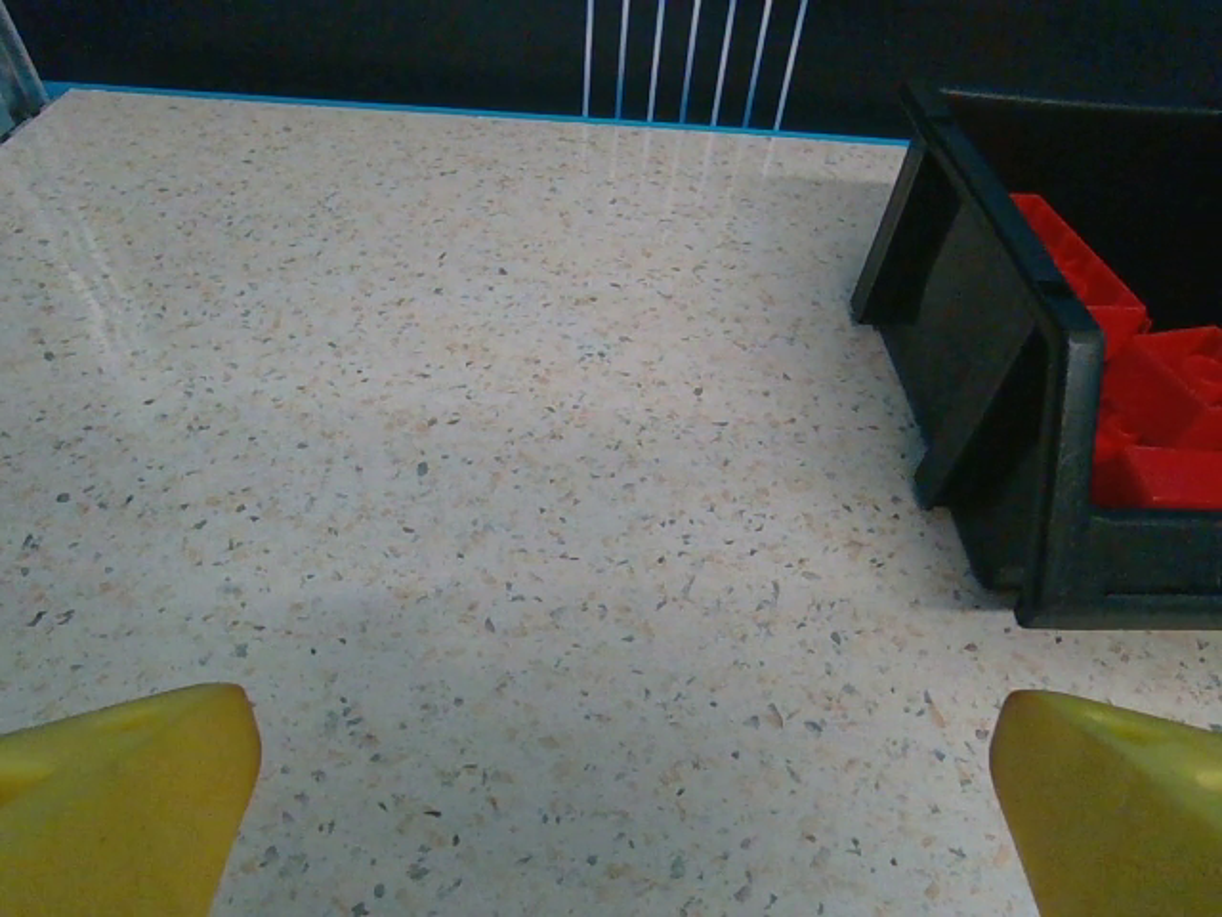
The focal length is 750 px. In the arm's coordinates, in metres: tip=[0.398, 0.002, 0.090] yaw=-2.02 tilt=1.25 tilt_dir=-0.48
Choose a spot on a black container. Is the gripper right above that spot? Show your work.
Black container: at (995, 344)
Going straight down, the gripper lands at: (586, 898)
Error right in the image ~ 0.097 m
Error up in the image ~ 0.116 m
Image right, in the arm's axes = (cos(yaw), sin(yaw)) = (cos(-2.02), sin(-2.02)) = (-0.434, -0.901)
Image up, in the arm's axes = (-sin(yaw), cos(yaw)) = (0.901, -0.434)
Move = error right * image right + error up * image up = 0.097 * (-0.434, -0.901) + 0.116 * (0.901, -0.434) = (0.062, -0.138) m
Goal = tip + move = (0.398, 0.002) + (0.062, -0.138) = (0.460, -0.136) m
Distance to move = sqrt(0.062**2 + (-0.138)**2) = 0.151 m
Lined up (within 0.02 m)? 0.151 >= 0.02, so no
